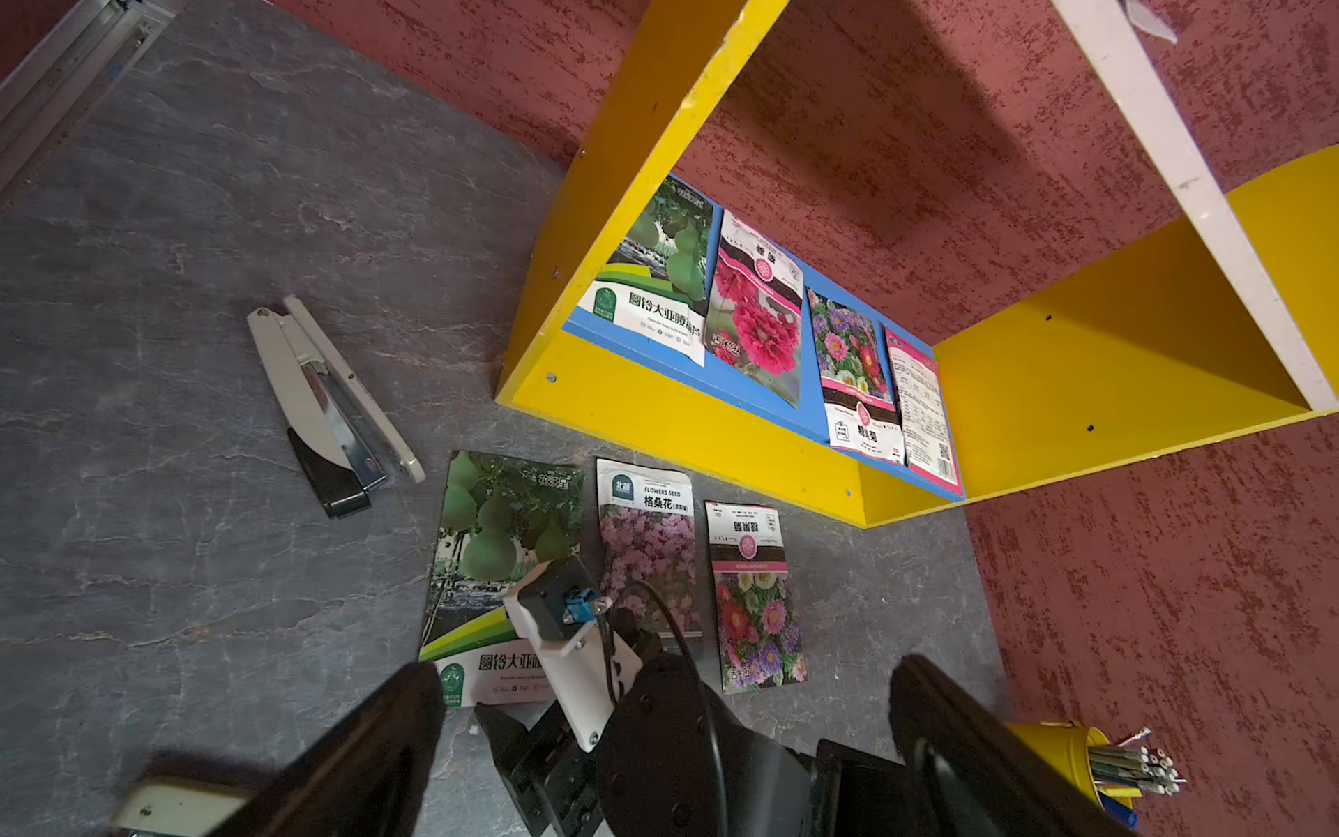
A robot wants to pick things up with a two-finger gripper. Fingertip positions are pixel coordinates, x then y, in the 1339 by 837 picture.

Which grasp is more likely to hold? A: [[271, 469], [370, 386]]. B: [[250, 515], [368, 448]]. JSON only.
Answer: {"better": "A", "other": "finger_hits_object"}

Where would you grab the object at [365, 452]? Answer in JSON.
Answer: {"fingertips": [[264, 444], [373, 391]]}

